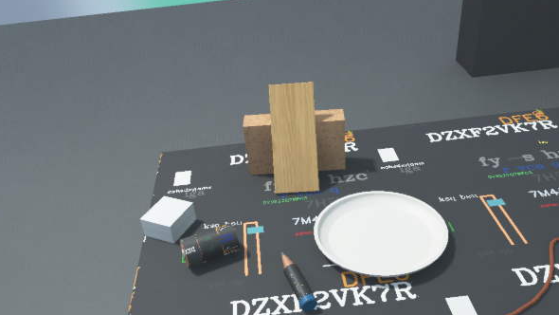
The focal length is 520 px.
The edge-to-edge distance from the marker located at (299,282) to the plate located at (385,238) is 3.2 cm.
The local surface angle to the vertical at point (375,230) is 90°.
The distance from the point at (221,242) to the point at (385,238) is 18.7 cm.
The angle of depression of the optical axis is 31°.
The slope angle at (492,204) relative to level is 0°.
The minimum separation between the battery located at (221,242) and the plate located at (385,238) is 8.6 cm.
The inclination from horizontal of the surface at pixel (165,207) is 0°.
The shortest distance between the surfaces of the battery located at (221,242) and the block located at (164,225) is 2.8 cm.
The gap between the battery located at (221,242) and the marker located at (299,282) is 4.8 cm.
